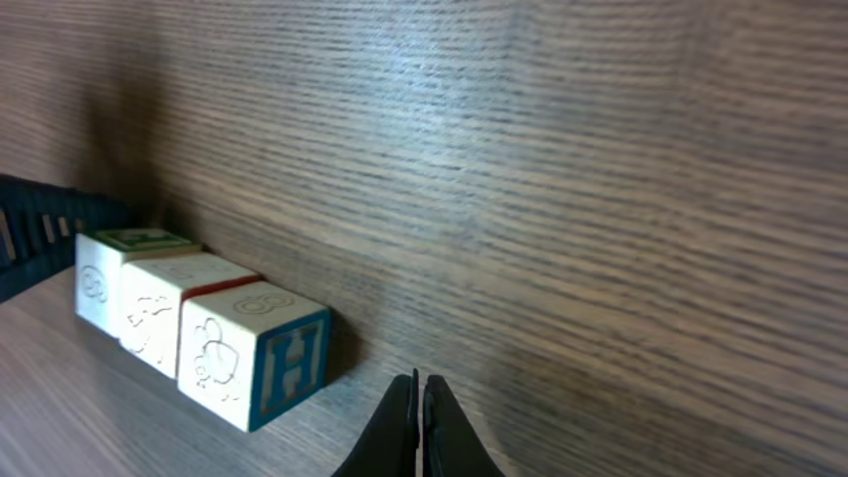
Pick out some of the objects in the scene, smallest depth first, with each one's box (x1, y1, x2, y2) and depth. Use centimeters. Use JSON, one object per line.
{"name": "white toy block", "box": [178, 282, 330, 432], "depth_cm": 10.9}
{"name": "white toy block", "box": [119, 253, 260, 378], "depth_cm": 12.6}

